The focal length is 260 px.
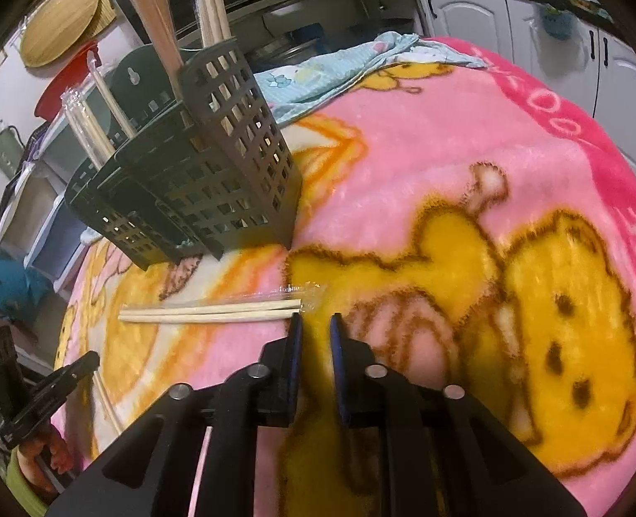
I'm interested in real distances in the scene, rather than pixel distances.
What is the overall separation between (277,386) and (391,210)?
0.360ft

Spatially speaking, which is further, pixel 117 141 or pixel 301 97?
pixel 301 97

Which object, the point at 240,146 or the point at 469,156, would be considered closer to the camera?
the point at 240,146

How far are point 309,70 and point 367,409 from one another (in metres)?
0.373

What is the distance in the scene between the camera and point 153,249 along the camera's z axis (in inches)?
7.38

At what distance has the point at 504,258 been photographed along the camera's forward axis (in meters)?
0.105

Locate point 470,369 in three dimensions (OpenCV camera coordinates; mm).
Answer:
(65, 47, 87)

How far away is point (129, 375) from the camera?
152 millimetres

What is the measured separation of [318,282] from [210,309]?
7.3cm

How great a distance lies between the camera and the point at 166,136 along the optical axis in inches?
3.61

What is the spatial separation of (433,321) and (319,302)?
0.058 metres

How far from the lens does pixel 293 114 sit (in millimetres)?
253

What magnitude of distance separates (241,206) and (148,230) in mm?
93

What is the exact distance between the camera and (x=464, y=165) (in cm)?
13.1

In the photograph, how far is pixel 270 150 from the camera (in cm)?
14.4

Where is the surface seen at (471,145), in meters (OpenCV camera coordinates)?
(0.111, -0.082, 0.147)

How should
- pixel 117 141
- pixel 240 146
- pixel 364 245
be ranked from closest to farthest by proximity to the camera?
pixel 240 146, pixel 364 245, pixel 117 141

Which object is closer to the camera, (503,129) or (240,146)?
(240,146)

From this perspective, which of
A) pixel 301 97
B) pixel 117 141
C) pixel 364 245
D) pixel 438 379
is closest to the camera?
pixel 438 379

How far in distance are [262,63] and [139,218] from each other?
2.647 ft

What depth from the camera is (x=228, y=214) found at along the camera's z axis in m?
0.141

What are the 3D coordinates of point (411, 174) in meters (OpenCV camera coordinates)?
(0.060, -0.054, 0.150)

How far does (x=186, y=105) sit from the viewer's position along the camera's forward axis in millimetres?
78
